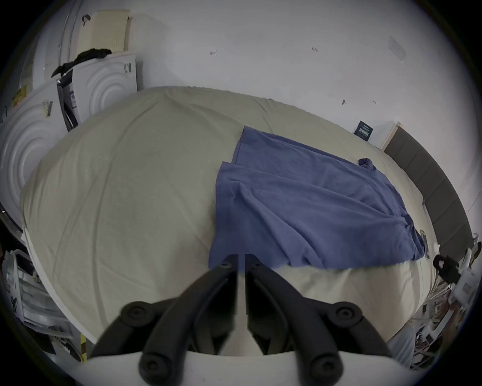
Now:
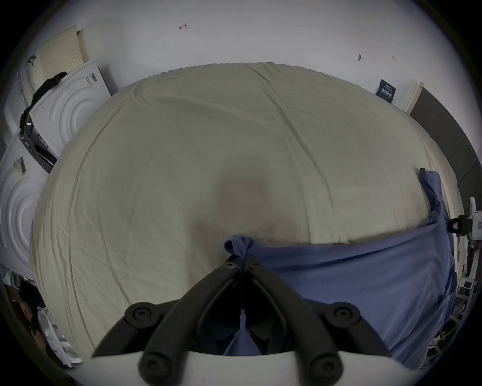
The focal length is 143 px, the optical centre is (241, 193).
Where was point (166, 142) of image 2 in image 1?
[207, 128]
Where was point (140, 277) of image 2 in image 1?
[188, 177]
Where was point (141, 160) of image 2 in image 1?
[190, 132]
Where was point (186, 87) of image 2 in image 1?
[212, 103]
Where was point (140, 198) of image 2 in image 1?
[192, 147]
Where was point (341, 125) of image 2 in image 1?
[306, 142]
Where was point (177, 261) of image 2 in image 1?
[215, 171]
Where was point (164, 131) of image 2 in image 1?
[204, 123]
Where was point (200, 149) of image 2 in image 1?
[228, 135]
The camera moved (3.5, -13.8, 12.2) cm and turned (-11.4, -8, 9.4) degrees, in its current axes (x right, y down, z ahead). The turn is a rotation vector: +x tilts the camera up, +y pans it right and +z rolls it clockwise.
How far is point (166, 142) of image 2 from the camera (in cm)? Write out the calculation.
Same point in image 1: (207, 128)
Lens distortion: too large to triangulate
Estimated depth ≈ 17.9 cm
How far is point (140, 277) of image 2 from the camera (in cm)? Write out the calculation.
Same point in image 1: (188, 177)
Lens distortion: too large to triangulate
Estimated depth ≈ 9.9 cm
